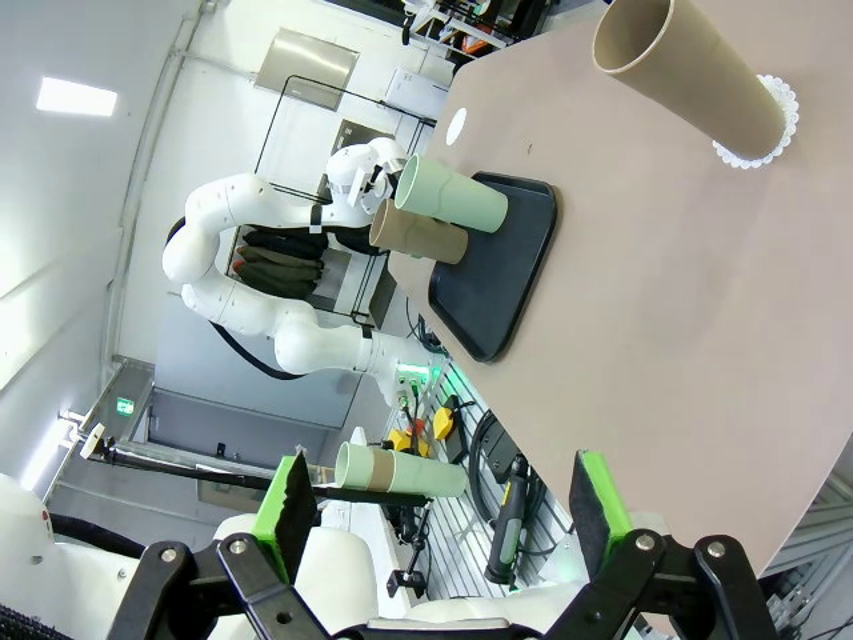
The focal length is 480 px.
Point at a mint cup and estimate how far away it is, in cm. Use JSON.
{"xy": [436, 192], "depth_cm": 67.0}
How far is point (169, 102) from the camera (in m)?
3.610
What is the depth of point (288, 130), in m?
4.019
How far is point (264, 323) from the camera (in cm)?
106.0
